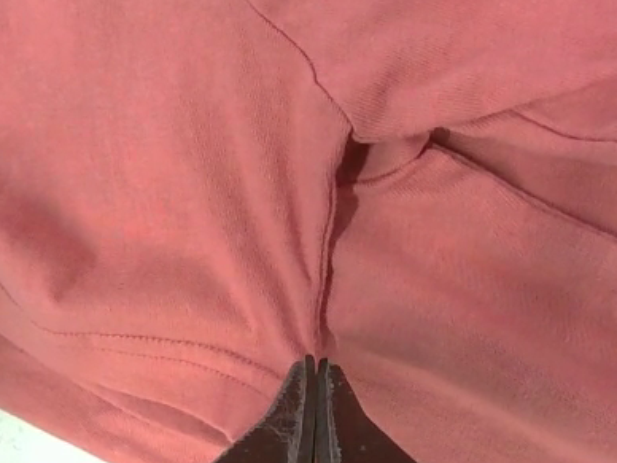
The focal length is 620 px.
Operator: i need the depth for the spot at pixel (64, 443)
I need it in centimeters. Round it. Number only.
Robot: 21
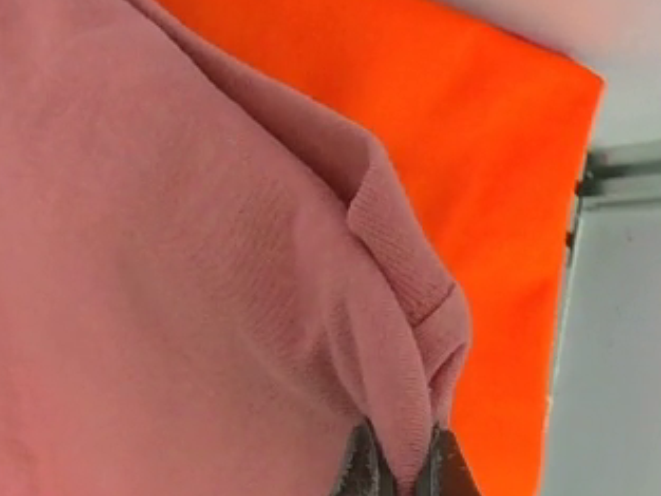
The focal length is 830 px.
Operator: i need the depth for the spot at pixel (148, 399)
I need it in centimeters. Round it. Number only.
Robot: 19
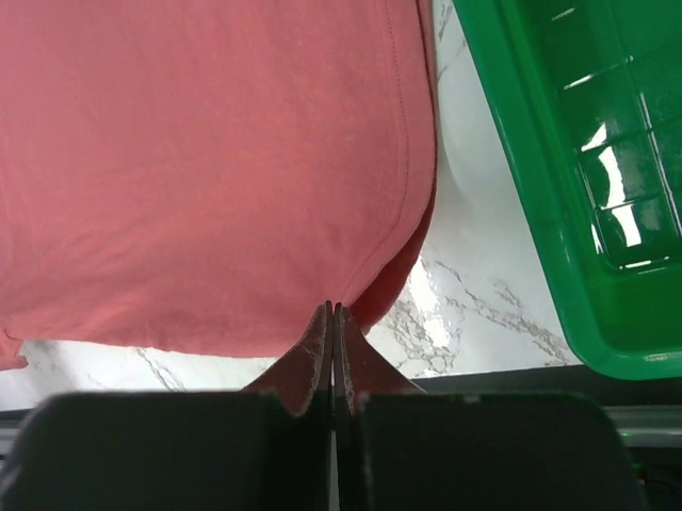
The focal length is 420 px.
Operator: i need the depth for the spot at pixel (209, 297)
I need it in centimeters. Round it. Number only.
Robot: 29
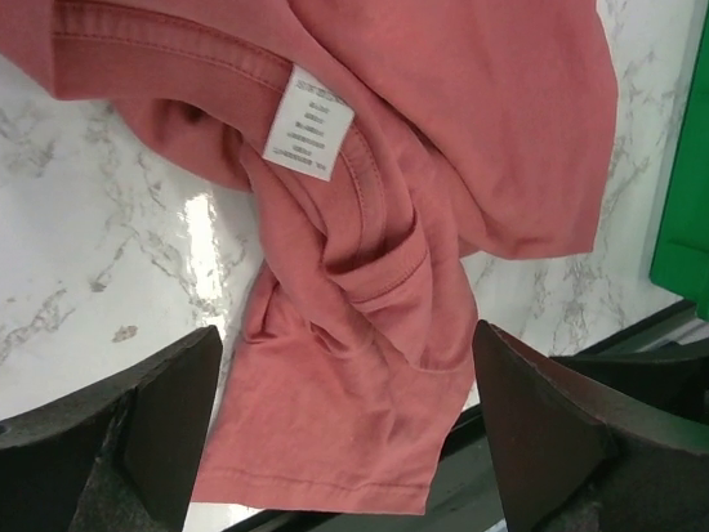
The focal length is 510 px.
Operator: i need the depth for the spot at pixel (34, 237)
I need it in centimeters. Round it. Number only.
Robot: 18
